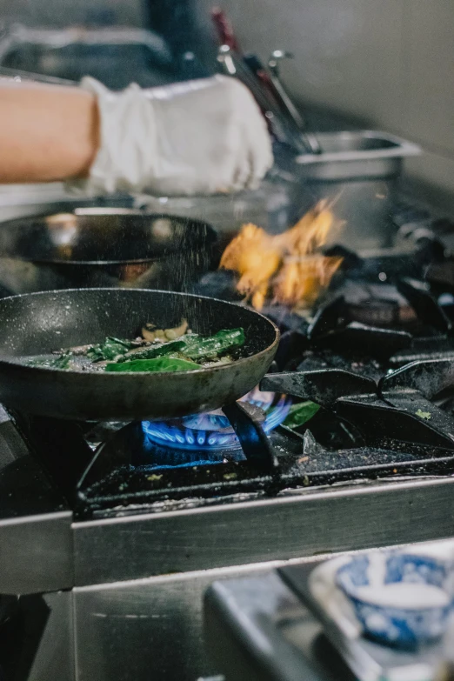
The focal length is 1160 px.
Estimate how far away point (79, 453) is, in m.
0.91
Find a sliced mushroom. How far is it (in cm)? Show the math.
Location: (163, 332)
Endpoints: (142, 335), (187, 329)
Size in the image = √((187 - 142)² + (335 - 329)²) = 45 px
Physical size ≈ 4.2 cm
Depth = focal length × physical size / size in the image = 1160 × 4.2 / 45 = 108.3 cm
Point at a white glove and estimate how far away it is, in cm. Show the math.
Location: (180, 138)
Endpoints: (102, 138), (269, 136)
Size in the image = √((269 - 102)² + (138 - 136)²) = 167 px
Physical size ≈ 15.8 cm
Depth = focal length × physical size / size in the image = 1160 × 15.8 / 167 = 109.7 cm
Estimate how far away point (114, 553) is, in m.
0.87
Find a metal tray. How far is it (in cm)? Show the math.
Location: (356, 156)
Endpoints: (296, 163), (420, 148)
Size in the image = √((420 - 296)² + (163 - 148)²) = 125 px
Physical size ≈ 17.1 cm
Depth = focal length × physical size / size in the image = 1160 × 17.1 / 125 = 158.7 cm
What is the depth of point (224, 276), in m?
1.31
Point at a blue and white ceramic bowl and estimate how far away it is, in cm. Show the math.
Location: (397, 597)
Endpoints: (339, 568), (447, 620)
Size in the image = √((447 - 339)² + (620 - 568)²) = 120 px
Physical size ≈ 7.4 cm
Depth = focal length × physical size / size in the image = 1160 × 7.4 / 120 = 71.5 cm
